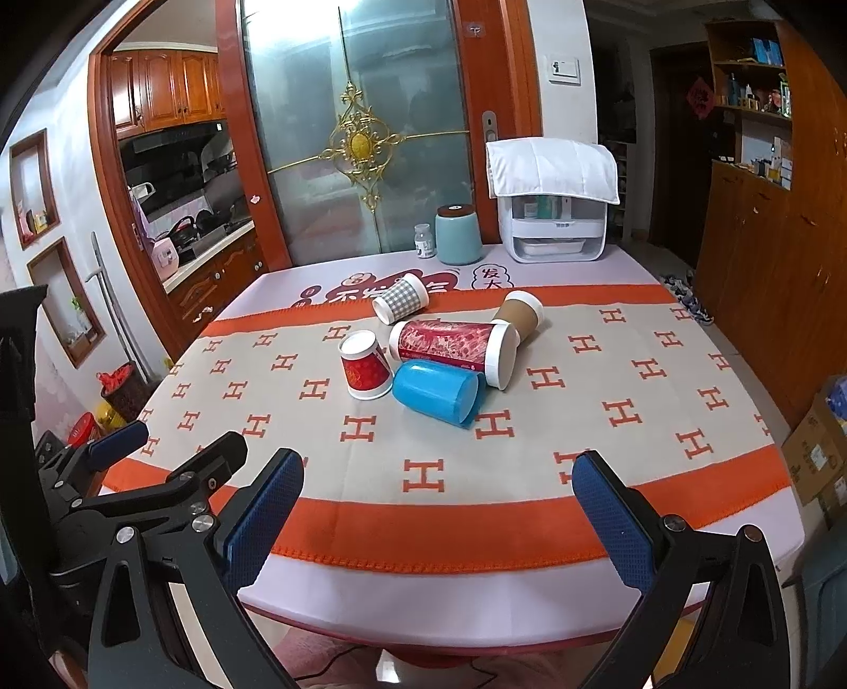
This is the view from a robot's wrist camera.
- Compared with the teal canister, does the tall red patterned cup at [486, 347] need the focus ring turned more toward minimum focus?
= yes
- If pixel size alone were used to judge real size, would that method underestimate or overestimate the brown cup at [522, 309] relative to the teal canister?
= overestimate
- Cropping in from just one edge, from which edge, bottom or top, would the teal canister survive longer than the small red paper cup at [369, 374]?
= bottom
